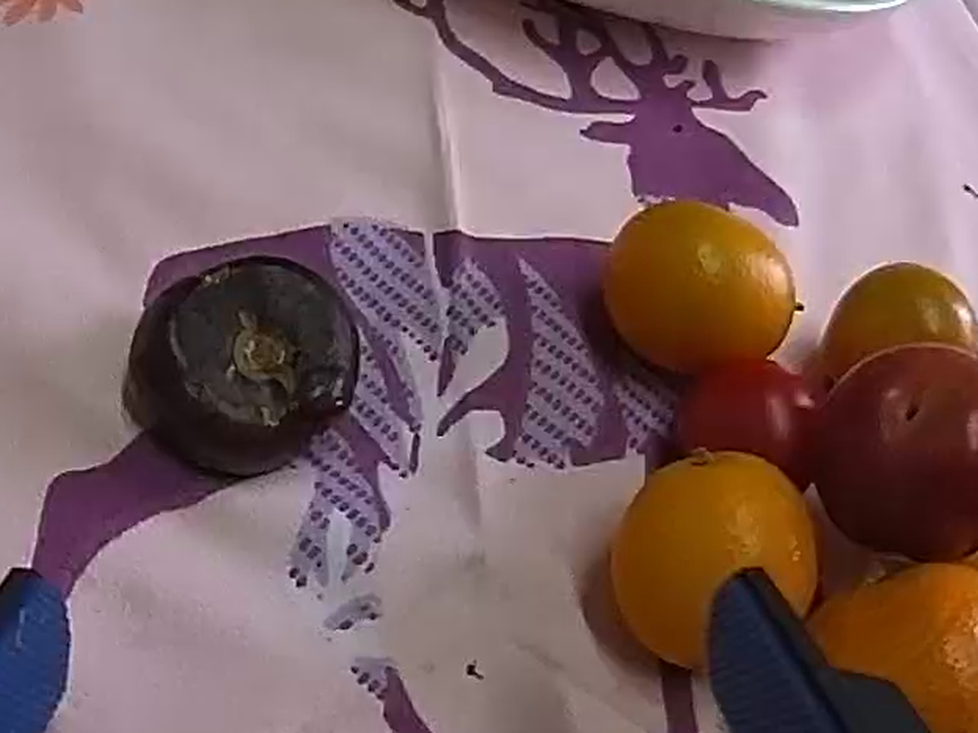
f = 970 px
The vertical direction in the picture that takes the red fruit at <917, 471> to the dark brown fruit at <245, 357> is up.
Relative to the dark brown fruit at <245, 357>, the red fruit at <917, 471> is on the right in the image.
